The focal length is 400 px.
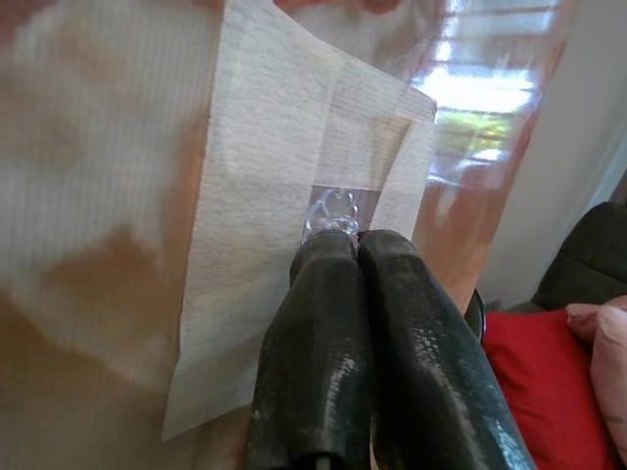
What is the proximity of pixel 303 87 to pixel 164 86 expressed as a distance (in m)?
0.03

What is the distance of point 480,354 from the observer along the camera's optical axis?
6.1 centimetres

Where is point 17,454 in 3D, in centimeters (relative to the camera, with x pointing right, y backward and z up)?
(-5.2, -6.9, -4.0)

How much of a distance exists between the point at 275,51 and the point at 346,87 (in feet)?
0.08

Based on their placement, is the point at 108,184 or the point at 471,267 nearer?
the point at 108,184

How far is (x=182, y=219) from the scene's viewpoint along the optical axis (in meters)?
0.07

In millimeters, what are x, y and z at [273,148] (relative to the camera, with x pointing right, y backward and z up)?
(-8, -85, 18)

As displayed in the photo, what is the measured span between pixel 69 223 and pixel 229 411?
0.07 meters

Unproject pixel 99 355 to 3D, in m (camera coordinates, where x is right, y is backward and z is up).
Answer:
(-0.040, -0.074, -0.024)

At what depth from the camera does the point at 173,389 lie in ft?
0.29

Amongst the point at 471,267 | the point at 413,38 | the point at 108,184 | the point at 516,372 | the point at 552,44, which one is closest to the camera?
the point at 108,184

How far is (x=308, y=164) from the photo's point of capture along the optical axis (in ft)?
0.31

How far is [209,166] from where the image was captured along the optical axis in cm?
7.6

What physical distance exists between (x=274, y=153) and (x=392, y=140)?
1.80 inches

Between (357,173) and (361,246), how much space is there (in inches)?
0.82

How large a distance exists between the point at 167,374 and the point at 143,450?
19 millimetres

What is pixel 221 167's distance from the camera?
78 millimetres

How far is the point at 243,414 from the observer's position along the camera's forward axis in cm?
10.8

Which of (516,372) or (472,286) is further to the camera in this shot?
(516,372)

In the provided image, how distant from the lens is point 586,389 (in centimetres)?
81.2

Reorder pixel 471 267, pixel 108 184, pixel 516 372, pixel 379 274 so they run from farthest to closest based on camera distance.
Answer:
1. pixel 516 372
2. pixel 471 267
3. pixel 379 274
4. pixel 108 184

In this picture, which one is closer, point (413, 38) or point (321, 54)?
point (321, 54)

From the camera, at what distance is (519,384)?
0.76 metres
